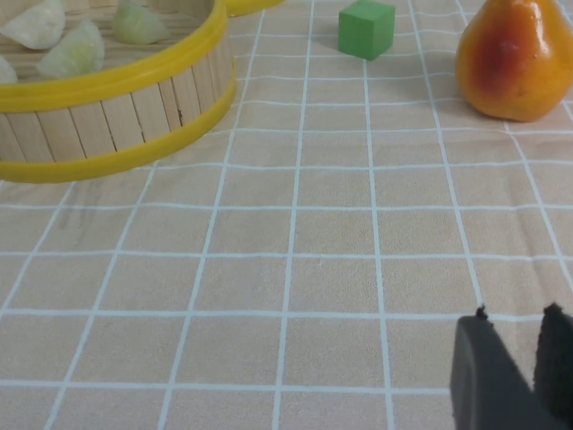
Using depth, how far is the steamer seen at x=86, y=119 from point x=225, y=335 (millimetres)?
166 millimeters.
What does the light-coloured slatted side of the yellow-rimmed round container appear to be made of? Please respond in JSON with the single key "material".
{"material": "wood or bamboo"}
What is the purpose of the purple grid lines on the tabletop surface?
The grid lines are white, not purple.
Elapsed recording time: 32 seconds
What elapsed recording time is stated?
32 seconds
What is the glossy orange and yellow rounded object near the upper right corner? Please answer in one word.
Fruit
